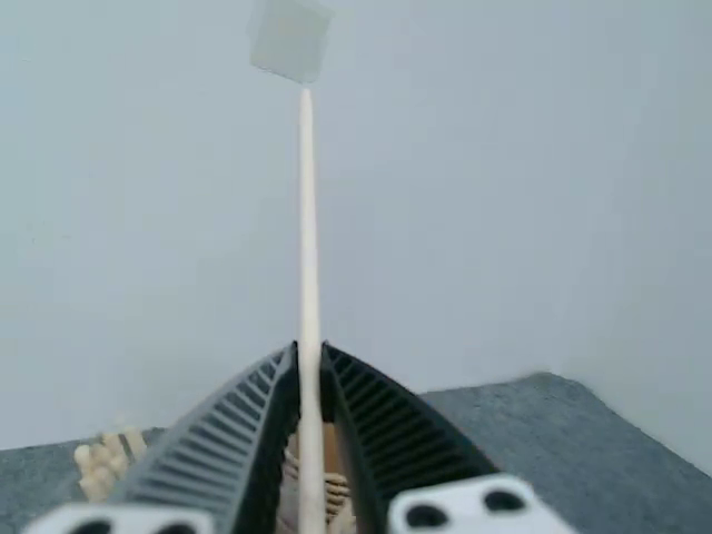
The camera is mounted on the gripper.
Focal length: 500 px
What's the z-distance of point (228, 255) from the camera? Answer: 0.448 metres
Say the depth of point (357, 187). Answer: 0.500 metres
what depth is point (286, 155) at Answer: 0.446 metres
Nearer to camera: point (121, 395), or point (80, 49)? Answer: point (80, 49)
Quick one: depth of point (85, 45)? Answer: 0.371 metres
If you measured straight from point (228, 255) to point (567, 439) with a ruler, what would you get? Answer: 0.400 metres
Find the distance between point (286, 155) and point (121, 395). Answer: 0.261 metres
